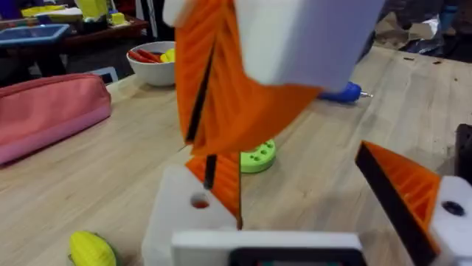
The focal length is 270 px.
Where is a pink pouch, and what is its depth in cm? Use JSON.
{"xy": [44, 111], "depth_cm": 45.6}
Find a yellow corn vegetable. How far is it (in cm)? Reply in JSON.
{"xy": [93, 250], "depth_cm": 27.7}
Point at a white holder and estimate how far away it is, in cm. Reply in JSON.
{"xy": [184, 214], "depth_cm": 11.6}
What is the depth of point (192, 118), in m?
0.140
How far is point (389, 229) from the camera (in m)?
0.329
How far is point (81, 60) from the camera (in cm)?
307.8
